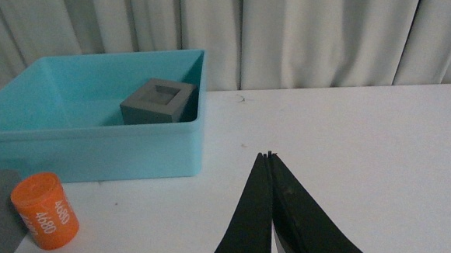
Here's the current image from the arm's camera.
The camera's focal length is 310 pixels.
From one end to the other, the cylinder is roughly 9 cm.
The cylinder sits 32 cm from the camera.
